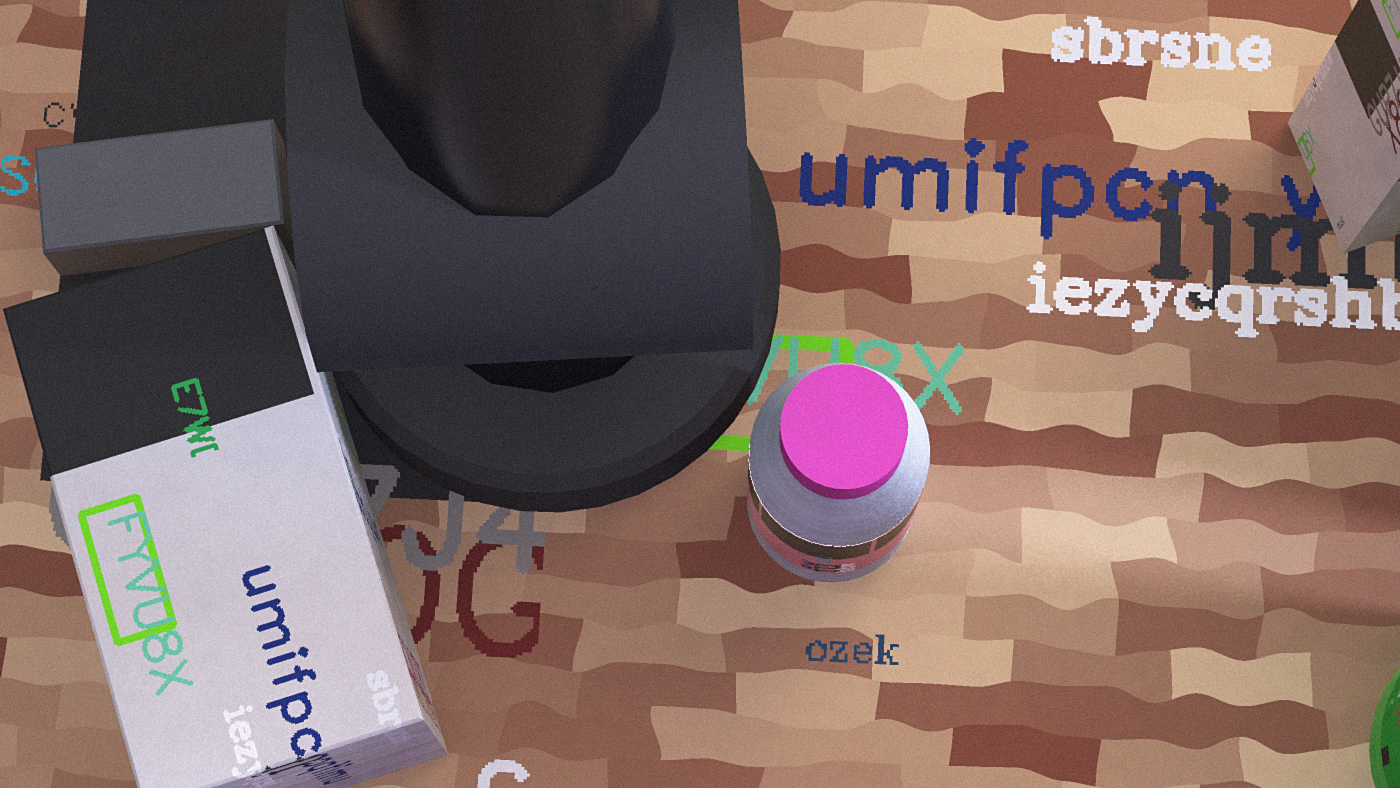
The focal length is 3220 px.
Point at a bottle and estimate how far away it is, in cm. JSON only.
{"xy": [835, 471], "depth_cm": 75.1}
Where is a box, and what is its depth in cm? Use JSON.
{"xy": [222, 526], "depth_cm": 76.5}
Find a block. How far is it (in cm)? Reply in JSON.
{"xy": [160, 194], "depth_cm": 83.6}
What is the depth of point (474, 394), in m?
0.81
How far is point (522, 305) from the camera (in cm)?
71.1
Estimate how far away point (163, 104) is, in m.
0.87
